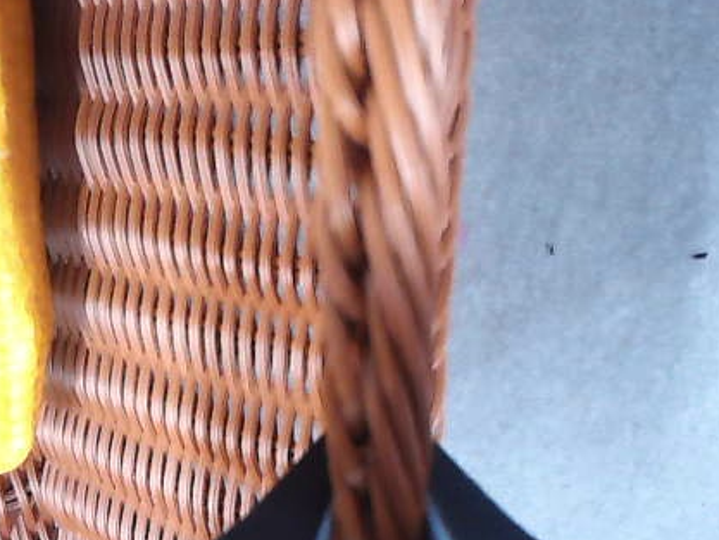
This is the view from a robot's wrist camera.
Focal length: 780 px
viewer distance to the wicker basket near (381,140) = 9.2 cm
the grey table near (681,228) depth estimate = 28.9 cm
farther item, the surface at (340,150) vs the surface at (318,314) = The surface at (318,314)
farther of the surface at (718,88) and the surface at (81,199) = The surface at (718,88)
